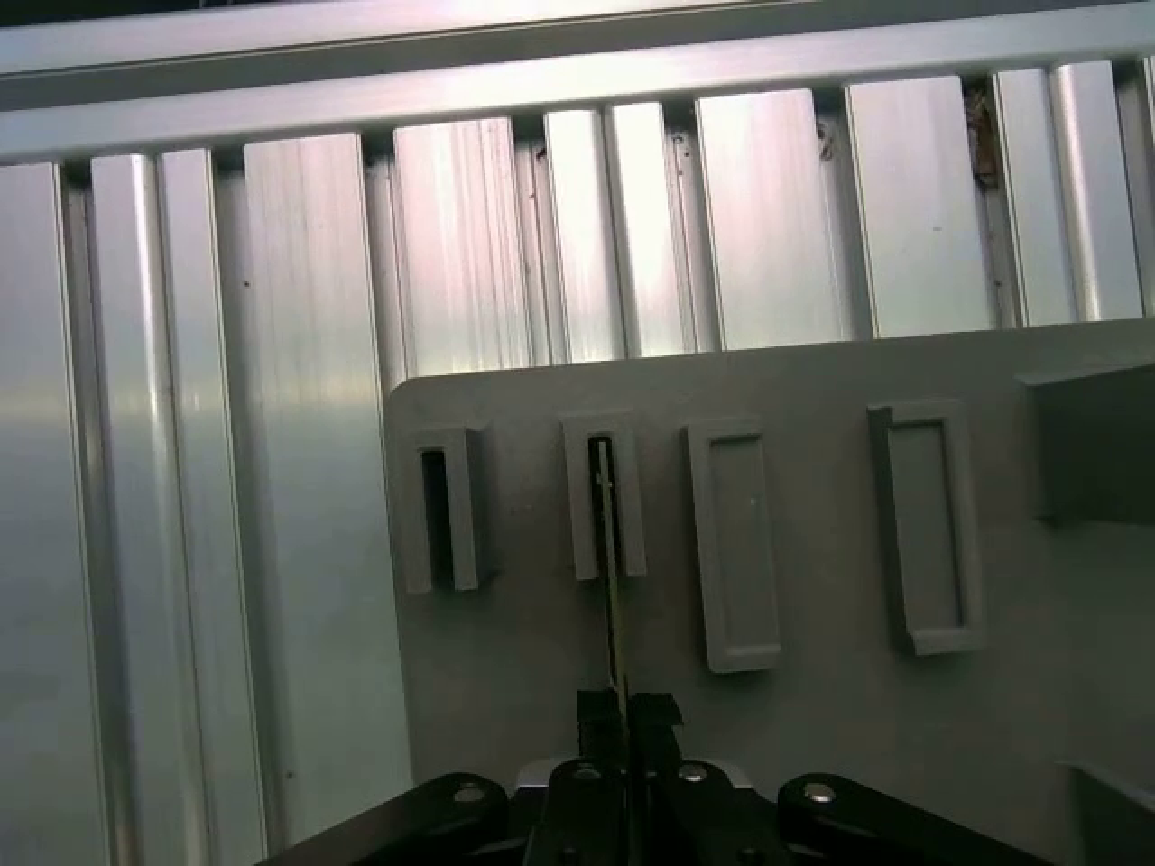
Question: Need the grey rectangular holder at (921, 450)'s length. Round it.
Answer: 6 centimeters.

